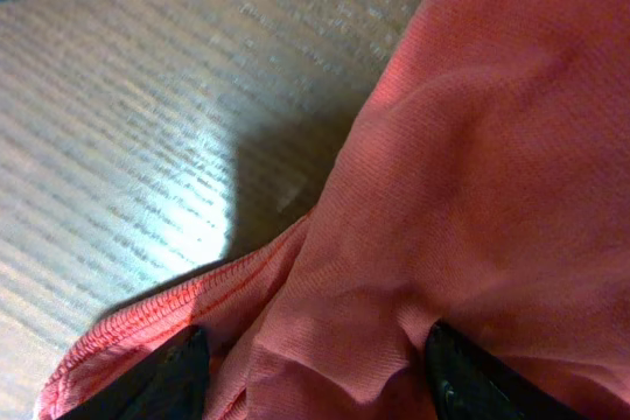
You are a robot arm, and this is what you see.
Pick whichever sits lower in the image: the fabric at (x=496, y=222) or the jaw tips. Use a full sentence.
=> In the image, the jaw tips appear lower than the fabric at (x=496, y=222).
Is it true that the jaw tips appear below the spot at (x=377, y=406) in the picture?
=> No.
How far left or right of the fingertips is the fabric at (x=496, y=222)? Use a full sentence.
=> The lateral move that lines the hand up with the fabric at (x=496, y=222) is 42 mm right.
